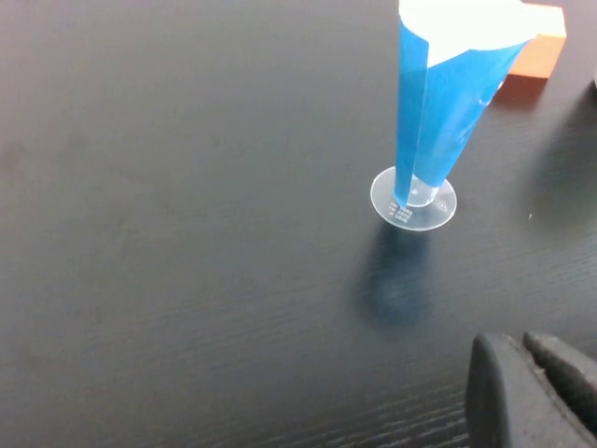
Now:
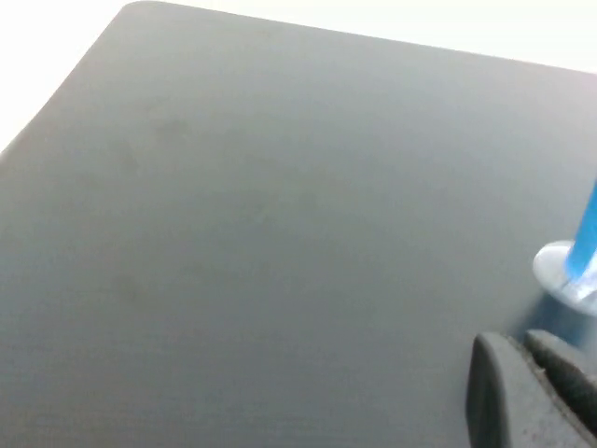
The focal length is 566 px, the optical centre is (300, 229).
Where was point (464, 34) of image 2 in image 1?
out of view
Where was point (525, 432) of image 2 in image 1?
on the gripper
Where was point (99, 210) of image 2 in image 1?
out of view
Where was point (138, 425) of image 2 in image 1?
out of view
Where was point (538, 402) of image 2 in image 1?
on the gripper
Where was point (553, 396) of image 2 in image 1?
on the gripper
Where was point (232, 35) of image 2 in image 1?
out of view
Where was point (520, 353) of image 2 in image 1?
on the gripper
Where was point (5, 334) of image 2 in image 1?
out of view
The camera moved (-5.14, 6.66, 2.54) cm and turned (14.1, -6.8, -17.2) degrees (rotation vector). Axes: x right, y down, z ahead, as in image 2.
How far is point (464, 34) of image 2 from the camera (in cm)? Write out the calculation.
Match in image 1: out of view, so can't triangulate
Estimated depth ≈ 58.9 cm
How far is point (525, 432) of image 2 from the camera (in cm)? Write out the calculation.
Match in image 1: it moves with the camera, so can't triangulate
Estimated depth ≈ 7.6 cm
